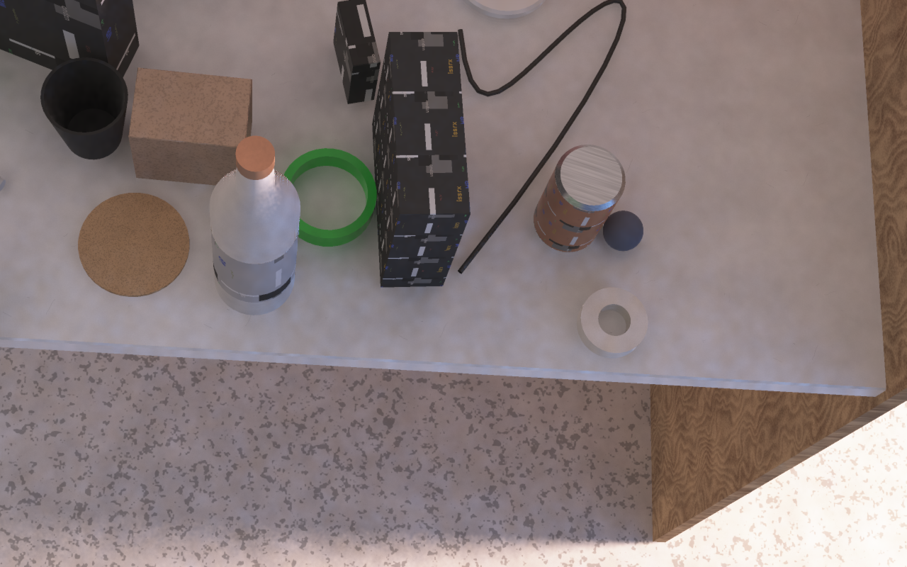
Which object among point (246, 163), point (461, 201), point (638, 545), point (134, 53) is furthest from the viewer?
point (638, 545)

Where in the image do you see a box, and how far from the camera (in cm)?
[188, 125], 138.2 cm

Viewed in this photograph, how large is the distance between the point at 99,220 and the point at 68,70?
0.14 metres

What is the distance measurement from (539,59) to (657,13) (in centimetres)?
14.4

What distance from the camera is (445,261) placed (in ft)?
4.59

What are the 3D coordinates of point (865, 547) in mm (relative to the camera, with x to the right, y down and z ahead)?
(652, 418, 2402)

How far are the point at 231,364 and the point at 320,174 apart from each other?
931mm

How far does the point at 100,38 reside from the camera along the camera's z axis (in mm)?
1378

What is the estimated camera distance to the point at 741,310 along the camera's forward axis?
4.925 feet

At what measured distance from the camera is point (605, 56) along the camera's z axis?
5.153 feet

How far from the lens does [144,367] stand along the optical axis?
234.7 cm

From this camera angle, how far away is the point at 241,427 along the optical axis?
2.34 m

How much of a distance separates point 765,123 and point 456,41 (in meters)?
0.40

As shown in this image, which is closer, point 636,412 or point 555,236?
point 555,236

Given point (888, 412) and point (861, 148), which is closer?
point (861, 148)

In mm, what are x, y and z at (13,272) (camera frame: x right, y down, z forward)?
(-412, -10, 1421)

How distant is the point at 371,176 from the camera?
4.823 ft

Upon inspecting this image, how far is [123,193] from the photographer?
1.45 m
